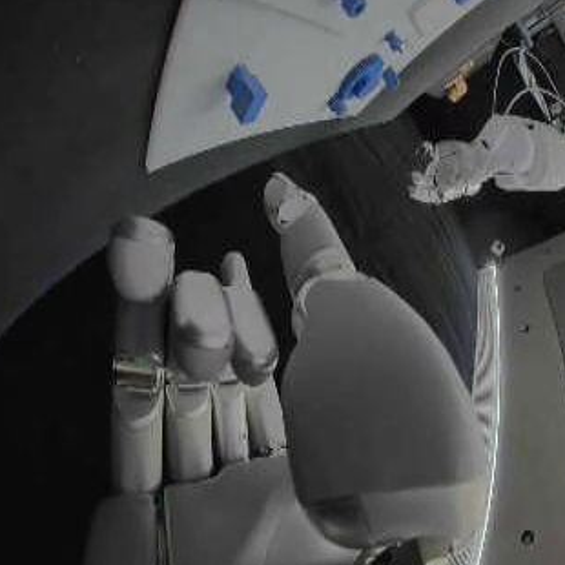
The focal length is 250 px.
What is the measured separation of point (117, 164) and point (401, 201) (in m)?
1.619

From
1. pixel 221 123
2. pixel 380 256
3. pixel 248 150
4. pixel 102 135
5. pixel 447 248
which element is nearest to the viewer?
pixel 102 135

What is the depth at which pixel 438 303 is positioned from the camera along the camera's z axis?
4.512 feet

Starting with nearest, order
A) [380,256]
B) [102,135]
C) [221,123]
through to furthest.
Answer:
1. [102,135]
2. [221,123]
3. [380,256]

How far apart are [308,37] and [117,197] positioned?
0.166 meters

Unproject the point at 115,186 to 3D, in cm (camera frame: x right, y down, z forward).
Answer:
(-11.9, -5.7, 15.2)

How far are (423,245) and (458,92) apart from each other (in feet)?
3.988

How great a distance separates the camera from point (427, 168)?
422 millimetres

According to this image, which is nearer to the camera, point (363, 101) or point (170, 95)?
point (170, 95)

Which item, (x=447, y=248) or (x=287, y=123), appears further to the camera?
(x=447, y=248)

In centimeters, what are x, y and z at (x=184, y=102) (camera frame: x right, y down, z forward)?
(-6.1, -9.2, 13.6)

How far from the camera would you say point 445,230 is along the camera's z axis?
6.005ft

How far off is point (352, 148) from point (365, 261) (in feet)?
1.723

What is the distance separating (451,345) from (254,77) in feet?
5.480

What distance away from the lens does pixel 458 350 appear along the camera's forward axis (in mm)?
1392

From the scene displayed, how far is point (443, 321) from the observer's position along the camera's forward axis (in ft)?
4.446

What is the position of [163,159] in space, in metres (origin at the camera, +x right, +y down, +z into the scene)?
(-0.090, -0.076, 0.170)

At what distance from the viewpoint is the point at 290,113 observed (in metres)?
0.235

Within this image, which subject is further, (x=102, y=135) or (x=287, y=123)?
(x=287, y=123)

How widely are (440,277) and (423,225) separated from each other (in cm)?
31.8

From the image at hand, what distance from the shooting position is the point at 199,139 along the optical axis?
0.183 meters

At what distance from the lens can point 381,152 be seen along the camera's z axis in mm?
1480

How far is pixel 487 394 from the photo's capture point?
1347 millimetres
